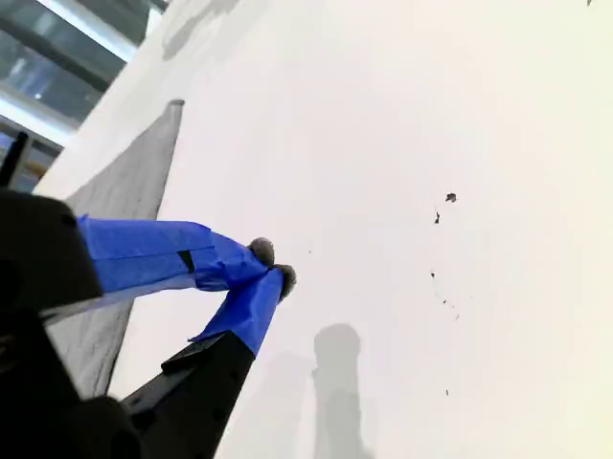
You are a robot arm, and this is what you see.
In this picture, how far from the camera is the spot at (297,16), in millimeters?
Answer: 332 millimeters
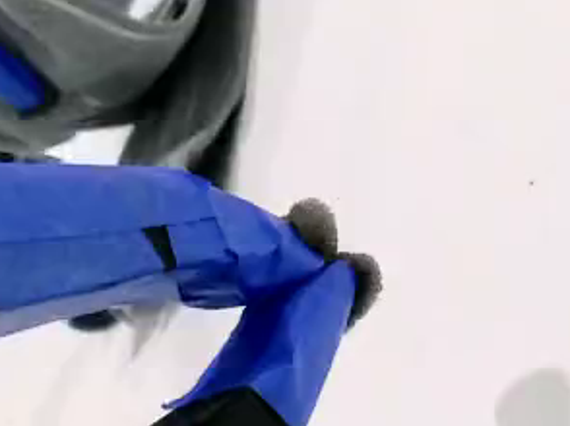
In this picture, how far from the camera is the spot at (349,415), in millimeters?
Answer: 221 millimeters
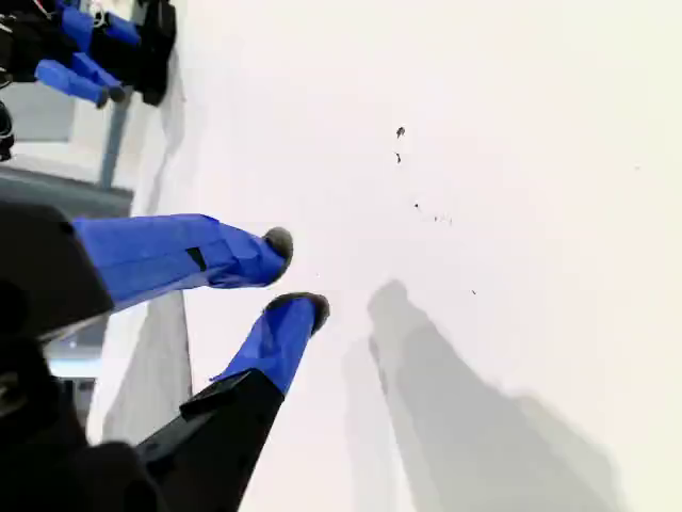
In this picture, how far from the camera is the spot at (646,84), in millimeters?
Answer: 93 millimeters
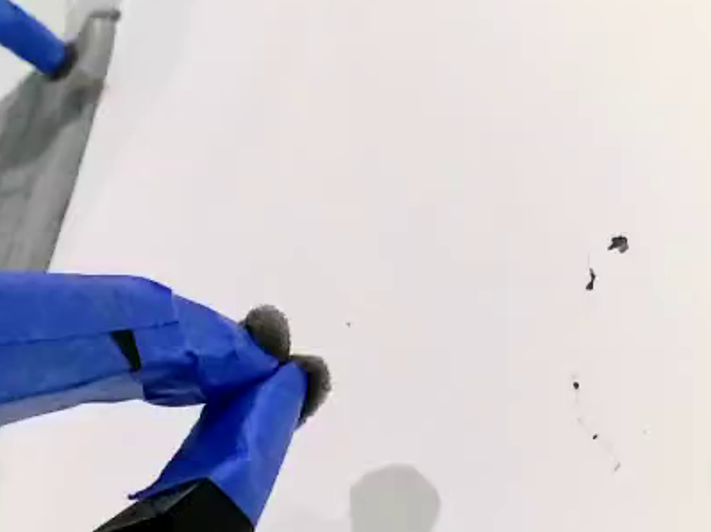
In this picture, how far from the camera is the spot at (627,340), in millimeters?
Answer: 145 millimeters
